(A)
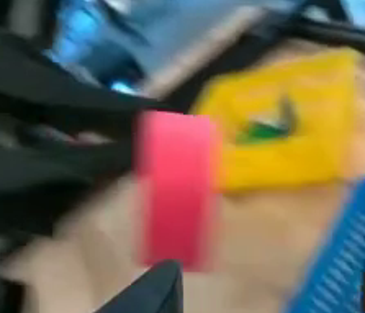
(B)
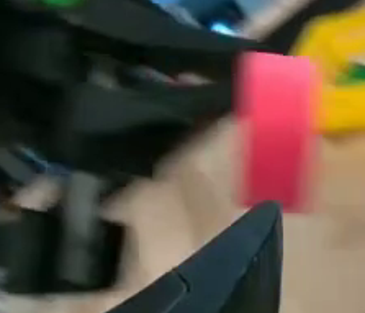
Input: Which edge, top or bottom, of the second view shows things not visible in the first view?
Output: bottom
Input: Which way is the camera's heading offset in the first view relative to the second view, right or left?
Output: right
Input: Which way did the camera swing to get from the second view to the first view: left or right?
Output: right
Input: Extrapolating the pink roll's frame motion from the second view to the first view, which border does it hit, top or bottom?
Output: bottom
